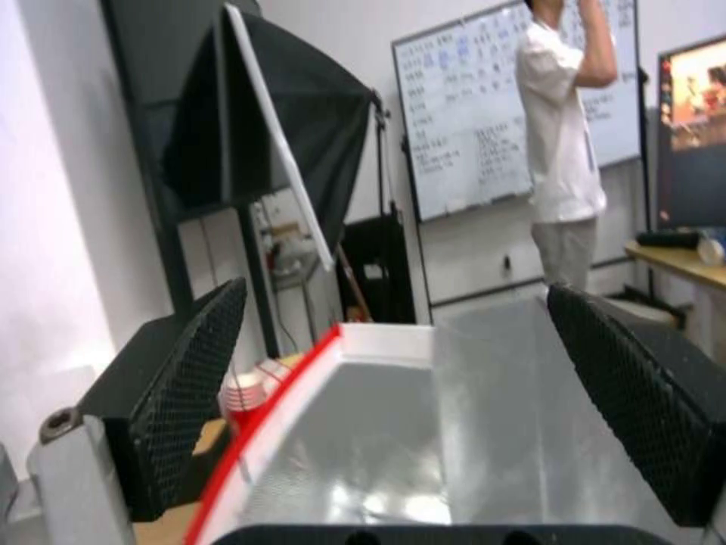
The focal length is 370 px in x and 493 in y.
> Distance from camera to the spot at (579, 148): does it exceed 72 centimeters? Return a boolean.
True
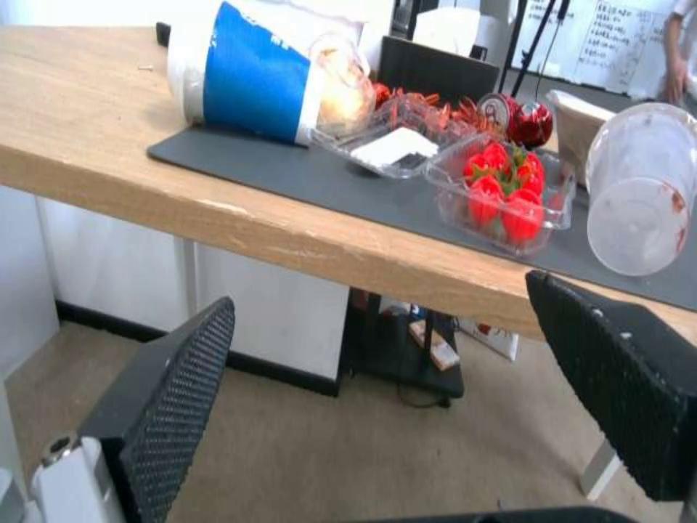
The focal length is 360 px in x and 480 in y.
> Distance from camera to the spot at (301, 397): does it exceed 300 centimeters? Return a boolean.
False
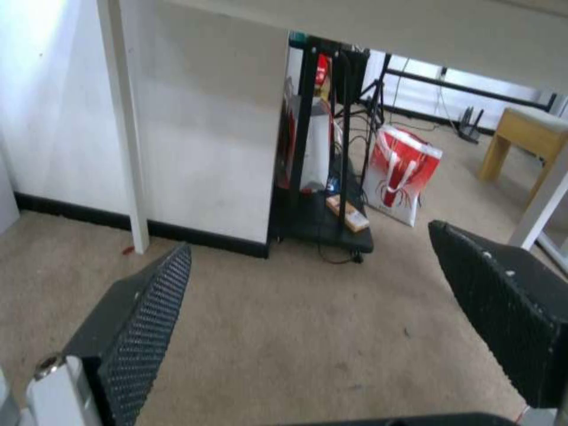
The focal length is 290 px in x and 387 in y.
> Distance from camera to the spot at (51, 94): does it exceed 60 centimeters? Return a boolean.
True
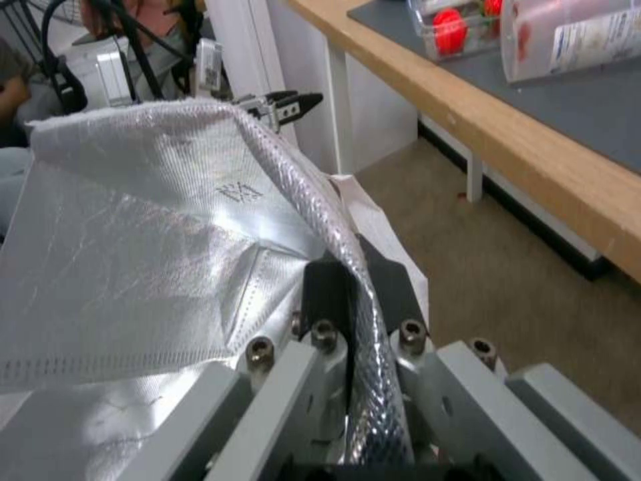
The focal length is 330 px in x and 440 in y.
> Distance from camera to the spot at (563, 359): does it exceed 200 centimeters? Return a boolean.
False
